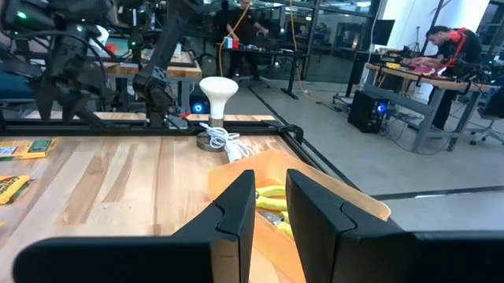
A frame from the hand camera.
The distance separating the orange bin at [270, 163] from the fingertips is 44.1 centimetres.
